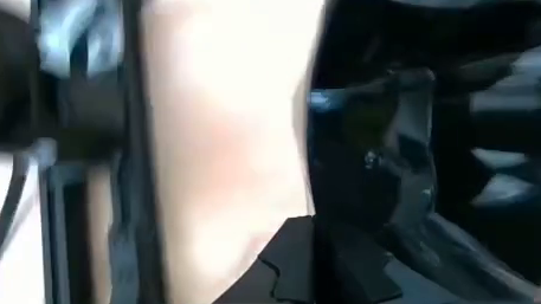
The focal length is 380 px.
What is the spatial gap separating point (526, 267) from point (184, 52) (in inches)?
8.86

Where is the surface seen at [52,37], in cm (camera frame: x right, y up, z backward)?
(-8.2, 4.3, -14.4)

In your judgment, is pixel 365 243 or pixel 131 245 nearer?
pixel 365 243

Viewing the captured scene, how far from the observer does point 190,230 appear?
0.776 ft

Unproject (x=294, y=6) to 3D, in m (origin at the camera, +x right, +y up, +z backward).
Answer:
(0.014, 0.087, -0.228)

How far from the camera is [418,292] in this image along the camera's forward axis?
0.061 metres

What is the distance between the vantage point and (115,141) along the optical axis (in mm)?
210

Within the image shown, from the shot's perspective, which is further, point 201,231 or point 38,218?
point 38,218

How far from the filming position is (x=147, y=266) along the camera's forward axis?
0.726 feet

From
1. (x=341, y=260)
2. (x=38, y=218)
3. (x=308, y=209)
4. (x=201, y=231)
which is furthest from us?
(x=38, y=218)

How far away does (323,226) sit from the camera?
0.093 meters

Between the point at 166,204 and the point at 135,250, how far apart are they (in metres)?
0.035

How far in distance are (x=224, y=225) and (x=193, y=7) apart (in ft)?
0.475

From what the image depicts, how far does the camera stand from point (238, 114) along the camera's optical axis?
0.766 ft

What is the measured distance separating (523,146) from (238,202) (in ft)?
0.490

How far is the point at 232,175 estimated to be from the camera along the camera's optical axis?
23.0 centimetres

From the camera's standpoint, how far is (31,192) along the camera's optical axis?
11.50 inches

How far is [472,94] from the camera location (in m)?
0.187

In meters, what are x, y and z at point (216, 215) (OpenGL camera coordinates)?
(-0.033, -0.038, -0.231)

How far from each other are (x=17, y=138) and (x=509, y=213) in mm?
221

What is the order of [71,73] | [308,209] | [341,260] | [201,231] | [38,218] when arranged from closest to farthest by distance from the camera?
[341,260], [71,73], [308,209], [201,231], [38,218]

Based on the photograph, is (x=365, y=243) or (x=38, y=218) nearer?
(x=365, y=243)

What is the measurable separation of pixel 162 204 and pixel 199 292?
0.060m
